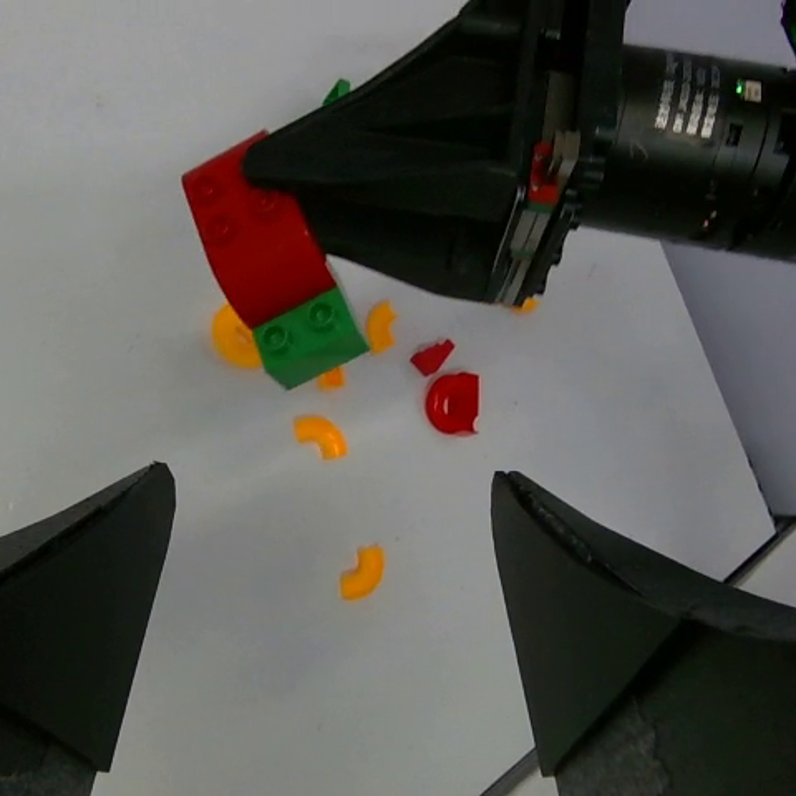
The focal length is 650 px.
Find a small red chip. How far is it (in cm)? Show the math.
Location: (431, 355)
Opposite edges: (418, 370), (448, 339)
Span in pixels = √((448 - 418)² + (370 - 339)²) = 43 px
True span ≈ 3.5 cm
Depth = focal length × true span / span in pixels = 650 × 3.5 / 43 = 52.9 cm
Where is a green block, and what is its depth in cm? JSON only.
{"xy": [310, 337], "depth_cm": 19.9}
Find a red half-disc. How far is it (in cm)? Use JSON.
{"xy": [455, 403], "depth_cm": 50.7}
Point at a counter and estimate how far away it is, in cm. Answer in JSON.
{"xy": [27, 332], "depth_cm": 38.5}
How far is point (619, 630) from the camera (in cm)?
7.9
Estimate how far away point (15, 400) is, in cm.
37.5
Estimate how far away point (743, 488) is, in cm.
67.9
